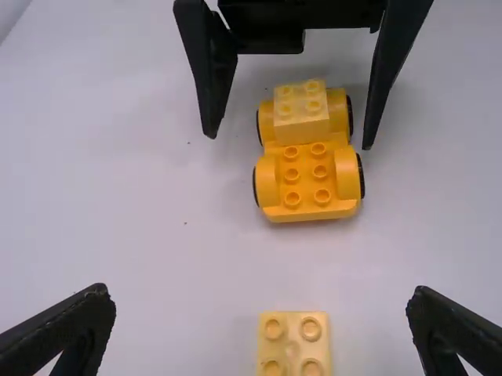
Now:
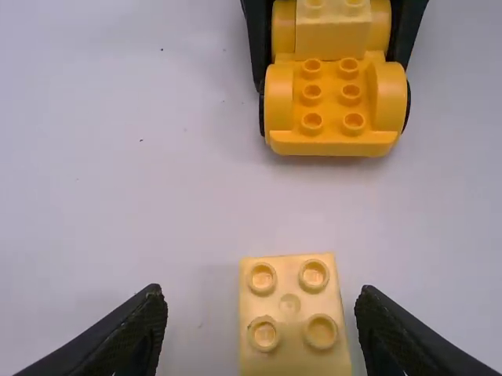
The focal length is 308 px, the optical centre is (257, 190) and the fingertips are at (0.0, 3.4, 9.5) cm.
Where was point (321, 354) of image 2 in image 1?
out of view
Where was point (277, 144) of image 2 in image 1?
[270, 217]
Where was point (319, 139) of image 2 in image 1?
[299, 211]
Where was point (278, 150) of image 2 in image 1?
[272, 219]
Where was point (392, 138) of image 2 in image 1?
[353, 204]
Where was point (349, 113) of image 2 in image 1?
[318, 189]
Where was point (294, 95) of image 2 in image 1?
[278, 178]
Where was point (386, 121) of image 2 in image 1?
[346, 193]
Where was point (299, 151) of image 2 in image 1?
[287, 219]
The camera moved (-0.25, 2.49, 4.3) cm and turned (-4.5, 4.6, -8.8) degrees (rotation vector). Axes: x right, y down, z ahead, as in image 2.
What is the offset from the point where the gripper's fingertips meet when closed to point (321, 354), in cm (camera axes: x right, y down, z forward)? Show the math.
Match in image 1: out of view, so can't triangulate
Estimated depth ≈ 8.6 cm
Right of the camera = (x - centre x) * depth / focal length = (321 - 257) * 8.6 / 308 = 1.8 cm
Down from the camera = (y - centre y) * depth / focal length = (354 - 190) * 8.6 / 308 = 4.6 cm
Offset = (right, down, depth) - fingertips = (1.8, 4.6, 8.6) - (0.0, 3.4, 9.5) = (1.8, 1.2, -0.9) cm
Between the fingers? yes
